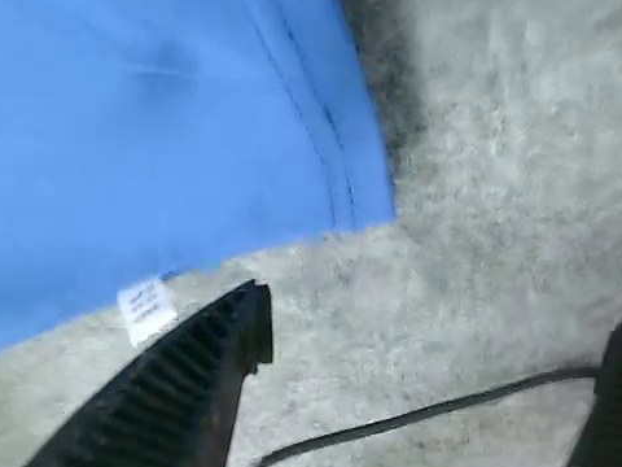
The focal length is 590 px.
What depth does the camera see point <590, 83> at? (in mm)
146 mm
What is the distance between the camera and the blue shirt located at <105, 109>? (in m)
0.157 m
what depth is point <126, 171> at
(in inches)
6.6 in
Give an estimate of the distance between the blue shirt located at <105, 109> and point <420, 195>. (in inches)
3.5 in
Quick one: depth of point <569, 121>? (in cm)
15.2 cm
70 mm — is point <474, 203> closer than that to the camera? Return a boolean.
false
